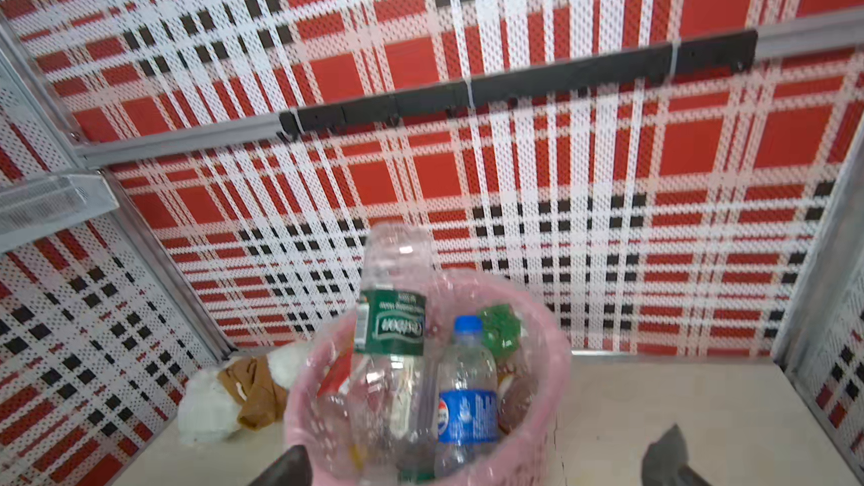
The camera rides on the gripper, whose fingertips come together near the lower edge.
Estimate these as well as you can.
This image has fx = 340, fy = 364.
What's the forward offset of the green label located at 388,332 from the fingertips along the tool axis? Use mm. Tell me briefly. Answer: 182 mm ahead.
Which way is the green label located at 388,332, left or right of the gripper jaws? Tell me briefly. Answer: Left, that's it.
